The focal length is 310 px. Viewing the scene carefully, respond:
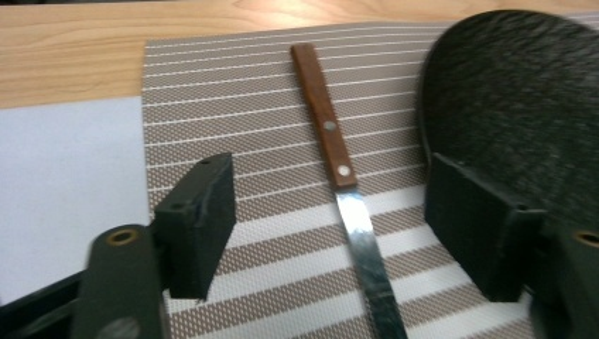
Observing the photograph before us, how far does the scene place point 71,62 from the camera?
201mm

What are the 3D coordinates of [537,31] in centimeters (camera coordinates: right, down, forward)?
(16.6, -9.7, 21.3)

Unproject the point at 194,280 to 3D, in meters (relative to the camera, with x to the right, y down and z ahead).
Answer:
(-0.026, 0.027, 0.075)

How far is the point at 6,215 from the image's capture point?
0.141m

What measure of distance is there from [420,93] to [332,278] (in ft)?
0.367

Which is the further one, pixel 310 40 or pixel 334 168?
pixel 310 40

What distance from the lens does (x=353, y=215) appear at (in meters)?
0.161

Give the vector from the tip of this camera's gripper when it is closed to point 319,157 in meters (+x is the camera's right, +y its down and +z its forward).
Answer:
(0.002, -0.009, 0.064)

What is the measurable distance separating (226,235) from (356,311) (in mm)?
86

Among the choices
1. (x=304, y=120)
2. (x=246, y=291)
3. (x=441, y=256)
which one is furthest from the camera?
(x=304, y=120)

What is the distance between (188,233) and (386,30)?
9.22 inches

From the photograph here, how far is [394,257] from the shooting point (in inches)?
6.24

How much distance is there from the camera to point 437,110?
0.584 feet

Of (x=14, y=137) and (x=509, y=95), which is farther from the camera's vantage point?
(x=509, y=95)

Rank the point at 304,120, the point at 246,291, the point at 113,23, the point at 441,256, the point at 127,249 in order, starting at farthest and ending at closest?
the point at 113,23
the point at 304,120
the point at 441,256
the point at 246,291
the point at 127,249

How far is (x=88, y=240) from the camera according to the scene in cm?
14.1

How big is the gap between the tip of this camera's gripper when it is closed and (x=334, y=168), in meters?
0.052

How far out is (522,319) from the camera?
15.5cm

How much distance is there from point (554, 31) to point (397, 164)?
156mm

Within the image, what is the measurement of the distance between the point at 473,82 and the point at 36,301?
23.1 centimetres

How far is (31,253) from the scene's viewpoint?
0.136 m

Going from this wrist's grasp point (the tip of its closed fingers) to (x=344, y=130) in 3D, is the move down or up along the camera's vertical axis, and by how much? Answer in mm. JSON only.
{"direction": "up", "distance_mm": 26}

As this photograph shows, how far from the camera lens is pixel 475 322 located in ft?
0.496

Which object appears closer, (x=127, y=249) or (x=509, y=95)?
(x=127, y=249)

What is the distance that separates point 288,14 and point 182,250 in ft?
0.741

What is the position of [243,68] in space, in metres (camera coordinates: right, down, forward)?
(-0.036, -0.065, 0.196)

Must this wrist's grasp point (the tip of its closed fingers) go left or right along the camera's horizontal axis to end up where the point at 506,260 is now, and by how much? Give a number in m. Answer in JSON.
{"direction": "right", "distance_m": 0.041}
